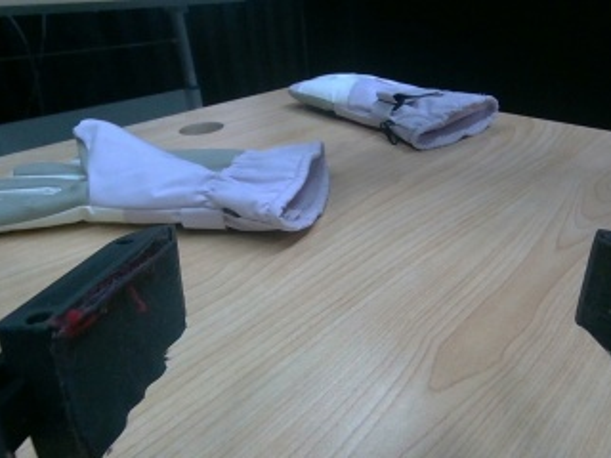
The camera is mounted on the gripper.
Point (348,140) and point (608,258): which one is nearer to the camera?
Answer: Pretty sure it's point (608,258).
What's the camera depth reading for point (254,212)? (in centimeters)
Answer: Close to 23.9 centimeters.
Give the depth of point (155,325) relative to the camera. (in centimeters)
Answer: That's 8.2 centimeters.
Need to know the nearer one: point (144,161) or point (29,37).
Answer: Should be point (144,161).
